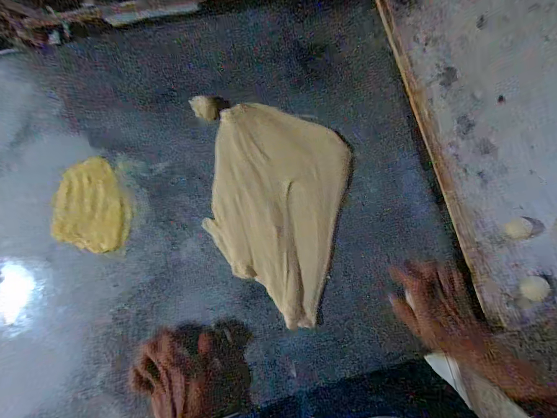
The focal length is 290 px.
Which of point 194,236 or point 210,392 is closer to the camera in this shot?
point 210,392

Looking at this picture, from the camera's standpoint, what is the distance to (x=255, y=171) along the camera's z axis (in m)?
0.443

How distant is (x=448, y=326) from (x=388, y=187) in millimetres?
216

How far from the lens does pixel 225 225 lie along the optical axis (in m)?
0.429

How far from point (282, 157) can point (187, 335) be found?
29.1 centimetres

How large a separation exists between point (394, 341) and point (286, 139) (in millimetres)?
341

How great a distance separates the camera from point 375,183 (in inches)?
18.51

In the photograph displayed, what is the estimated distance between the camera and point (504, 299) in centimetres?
42.2

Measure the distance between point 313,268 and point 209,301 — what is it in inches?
6.26

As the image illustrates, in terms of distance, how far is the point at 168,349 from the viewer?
0.368 meters

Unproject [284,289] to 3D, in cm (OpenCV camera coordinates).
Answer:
(0.8, 11.5, 41.0)

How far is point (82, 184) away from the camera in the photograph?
0.432 metres

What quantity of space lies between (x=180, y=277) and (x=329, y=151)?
300 mm

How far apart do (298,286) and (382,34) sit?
0.472 meters

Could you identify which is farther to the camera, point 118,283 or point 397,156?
point 397,156

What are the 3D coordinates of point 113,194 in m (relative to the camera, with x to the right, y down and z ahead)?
(-0.249, -0.021, 0.434)

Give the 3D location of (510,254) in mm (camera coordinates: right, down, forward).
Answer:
(350, 68, 433)

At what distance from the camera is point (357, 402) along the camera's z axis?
373 mm

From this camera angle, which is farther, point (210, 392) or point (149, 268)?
point (149, 268)

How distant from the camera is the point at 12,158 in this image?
1.552ft

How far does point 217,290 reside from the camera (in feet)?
1.374
